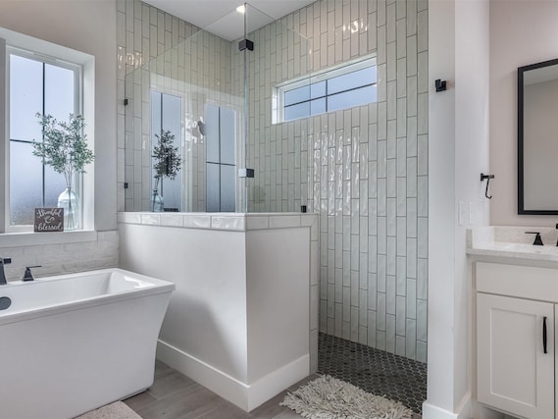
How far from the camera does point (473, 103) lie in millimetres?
2049

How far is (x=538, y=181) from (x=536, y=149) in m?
0.20

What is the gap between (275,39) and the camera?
276cm

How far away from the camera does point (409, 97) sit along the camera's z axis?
102 inches

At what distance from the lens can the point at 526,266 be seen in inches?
69.2

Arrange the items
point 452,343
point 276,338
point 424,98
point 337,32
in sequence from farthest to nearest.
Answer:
1. point 337,32
2. point 424,98
3. point 276,338
4. point 452,343

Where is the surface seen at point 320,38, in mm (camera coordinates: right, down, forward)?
(370, -1545, 3162)

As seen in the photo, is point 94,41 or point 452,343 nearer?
point 452,343

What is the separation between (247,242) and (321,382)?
1063 millimetres

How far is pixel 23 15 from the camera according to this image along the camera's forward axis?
2449 mm

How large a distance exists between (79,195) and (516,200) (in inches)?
130

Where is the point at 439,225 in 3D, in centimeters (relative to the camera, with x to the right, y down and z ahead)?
(79, 8, 174)

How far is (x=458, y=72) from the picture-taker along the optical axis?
1.75 meters

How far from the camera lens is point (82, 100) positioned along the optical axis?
2.91 m

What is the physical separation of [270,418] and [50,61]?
10.2ft

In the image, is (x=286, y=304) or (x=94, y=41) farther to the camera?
(x=94, y=41)

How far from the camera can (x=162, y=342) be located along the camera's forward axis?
252 centimetres

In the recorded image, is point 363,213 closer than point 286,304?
No

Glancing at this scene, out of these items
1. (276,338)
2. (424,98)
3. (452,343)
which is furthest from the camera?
(424,98)

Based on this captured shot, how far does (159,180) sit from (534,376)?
2.68 metres

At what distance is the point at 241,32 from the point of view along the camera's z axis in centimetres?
227

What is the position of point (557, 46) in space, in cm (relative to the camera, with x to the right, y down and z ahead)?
(171, -100, 220)

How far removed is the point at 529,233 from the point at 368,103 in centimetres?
144
